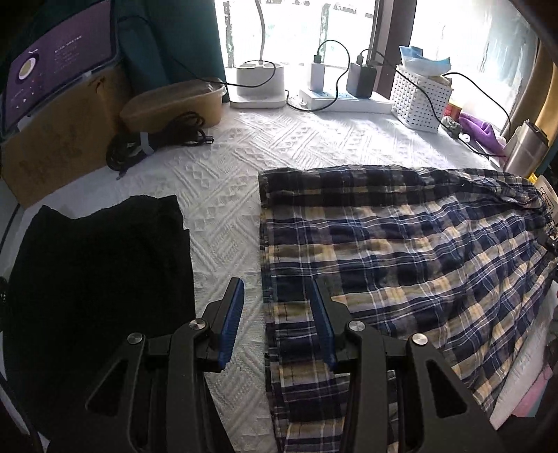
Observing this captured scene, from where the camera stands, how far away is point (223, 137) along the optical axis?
0.269 meters

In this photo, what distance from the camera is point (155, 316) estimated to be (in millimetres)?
119

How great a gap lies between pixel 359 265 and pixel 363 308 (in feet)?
0.113

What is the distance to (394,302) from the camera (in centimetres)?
13.5

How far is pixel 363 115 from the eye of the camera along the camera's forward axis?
33.6cm

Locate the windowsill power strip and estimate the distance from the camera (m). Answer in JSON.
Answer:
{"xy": [349, 99], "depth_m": 0.321}

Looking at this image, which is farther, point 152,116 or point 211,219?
point 152,116

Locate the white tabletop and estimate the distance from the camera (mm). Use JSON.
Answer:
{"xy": [223, 195], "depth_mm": 204}

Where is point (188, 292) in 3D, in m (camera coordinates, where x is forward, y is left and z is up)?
(0.142, 0.064, -0.046)

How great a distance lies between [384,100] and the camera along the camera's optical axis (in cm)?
34.0

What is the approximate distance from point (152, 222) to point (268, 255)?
0.099 meters

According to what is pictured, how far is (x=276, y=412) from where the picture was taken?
0.322 feet

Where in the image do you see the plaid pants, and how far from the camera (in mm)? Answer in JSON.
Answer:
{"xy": [400, 251], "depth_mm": 162}

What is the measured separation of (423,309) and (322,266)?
89 millimetres

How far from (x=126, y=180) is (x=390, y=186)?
1.002 feet

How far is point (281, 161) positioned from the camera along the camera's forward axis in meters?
0.238

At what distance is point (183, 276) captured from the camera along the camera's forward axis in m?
0.146

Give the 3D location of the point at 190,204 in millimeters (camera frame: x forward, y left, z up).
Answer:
(196, 85, 24)

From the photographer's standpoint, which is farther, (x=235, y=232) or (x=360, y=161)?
(x=360, y=161)

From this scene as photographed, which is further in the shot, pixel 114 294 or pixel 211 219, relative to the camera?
pixel 211 219
